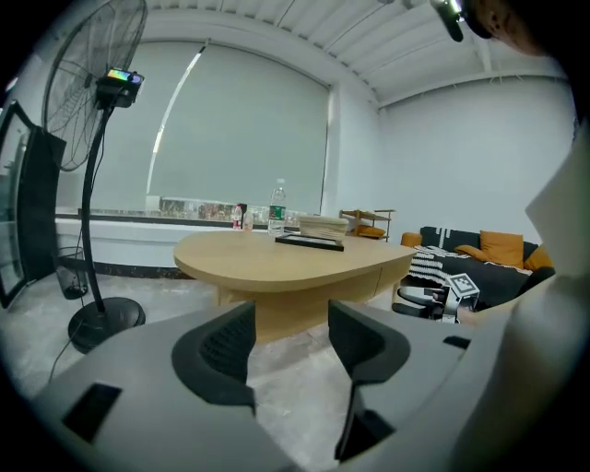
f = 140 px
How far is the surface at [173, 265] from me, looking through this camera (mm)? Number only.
896
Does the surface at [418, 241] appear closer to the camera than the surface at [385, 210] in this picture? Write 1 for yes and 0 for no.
1
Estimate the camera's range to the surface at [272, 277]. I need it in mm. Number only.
179
